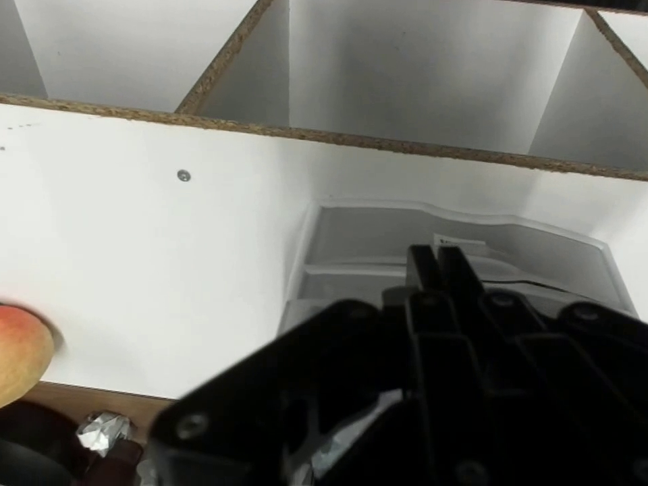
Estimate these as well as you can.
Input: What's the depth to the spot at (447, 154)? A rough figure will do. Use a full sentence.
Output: From where the picture was taken, the spot at (447, 154) is about 26 cm away.
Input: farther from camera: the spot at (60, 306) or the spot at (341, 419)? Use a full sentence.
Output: Between the spot at (60, 306) and the spot at (341, 419), the greater distance from the camera belongs to the spot at (60, 306).
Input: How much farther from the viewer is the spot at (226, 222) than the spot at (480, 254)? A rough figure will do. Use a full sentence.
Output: The camera's distance to the spot at (226, 222) is greater than its distance to the spot at (480, 254) by 6 cm.
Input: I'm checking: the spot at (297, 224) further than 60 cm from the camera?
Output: No.
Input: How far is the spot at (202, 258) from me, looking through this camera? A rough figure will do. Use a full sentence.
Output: The range from the camera to the spot at (202, 258) is 34 cm.
